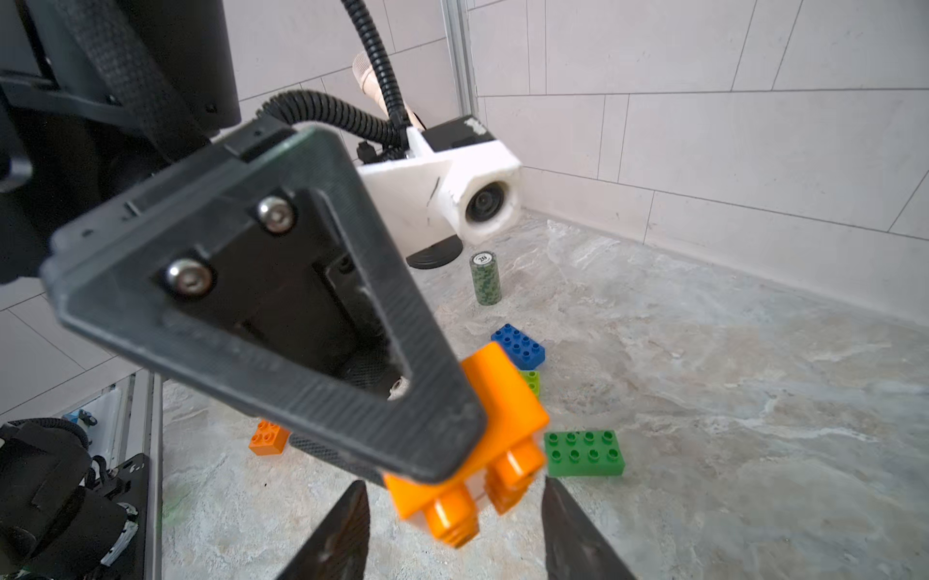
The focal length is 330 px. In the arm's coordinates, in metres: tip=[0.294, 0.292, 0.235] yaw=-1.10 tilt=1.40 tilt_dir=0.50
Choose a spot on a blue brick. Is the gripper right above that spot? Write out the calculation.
Blue brick: at (518, 345)
Spot straight below the gripper: (453, 491)
Offset right in the picture ~ 0.043 m
Offset up in the picture ~ 0.250 m
Picture right, in the arm's axes = (cos(yaw), sin(yaw)) = (cos(-1.10), sin(-1.10)) = (0.454, -0.891)
Picture up, in the arm's axes = (-sin(yaw), cos(yaw)) = (0.891, 0.454)
Move = offset right * picture right + offset up * picture up = 0.043 * (0.454, -0.891) + 0.250 * (0.891, 0.454) = (0.242, 0.075) m
New position = tip + move = (0.294, 0.292) + (0.242, 0.075) = (0.536, 0.367) m
Length of the move = sqrt(0.242**2 + 0.075**2) = 0.253 m
Lined up (within 0.02 m)? 0.253 >= 0.02, so no
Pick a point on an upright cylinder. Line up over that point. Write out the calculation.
Upright cylinder: at (484, 277)
Spot straight below the gripper: (453, 491)
Offset right in the picture ~ 0.013 m
Offset up in the picture ~ 0.366 m
Picture right, in the arm's axes = (cos(yaw), sin(yaw)) = (cos(-1.10), sin(-1.10)) = (0.454, -0.891)
Picture up, in the arm's axes = (-sin(yaw), cos(yaw)) = (0.891, 0.454)
Move = offset right * picture right + offset up * picture up = 0.013 * (0.454, -0.891) + 0.366 * (0.891, 0.454) = (0.332, 0.155) m
New position = tip + move = (0.294, 0.292) + (0.332, 0.155) = (0.626, 0.447) m
Length of the move = sqrt(0.332**2 + 0.155**2) = 0.366 m
Lined up already (within 0.02 m)? 0.366 >= 0.02, so no
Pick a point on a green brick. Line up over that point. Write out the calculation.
Green brick: at (586, 453)
Spot straight below the gripper: (453, 491)
Offset right in the picture ~ 0.084 m
Offset up in the picture ~ 0.118 m
Picture right, in the arm's axes = (cos(yaw), sin(yaw)) = (cos(-1.10), sin(-1.10)) = (0.454, -0.891)
Picture up, in the arm's axes = (-sin(yaw), cos(yaw)) = (0.891, 0.454)
Move = offset right * picture right + offset up * picture up = 0.084 * (0.454, -0.891) + 0.118 * (0.891, 0.454) = (0.143, -0.021) m
New position = tip + move = (0.294, 0.292) + (0.143, -0.021) = (0.437, 0.271) m
Length of the move = sqrt(0.143**2 + (-0.021)**2) = 0.145 m
Lined up already (within 0.02 m)? 0.145 >= 0.02, so no
